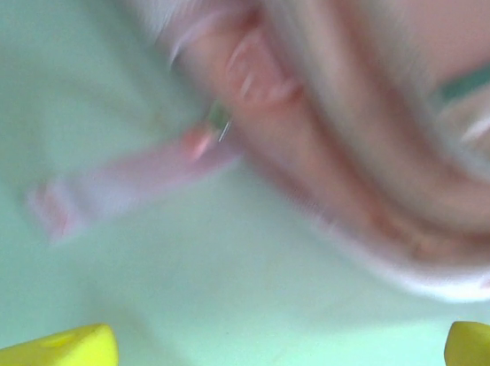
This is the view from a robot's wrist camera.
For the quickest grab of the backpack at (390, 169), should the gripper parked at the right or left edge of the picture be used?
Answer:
right
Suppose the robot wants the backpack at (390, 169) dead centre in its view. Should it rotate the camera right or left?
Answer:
right
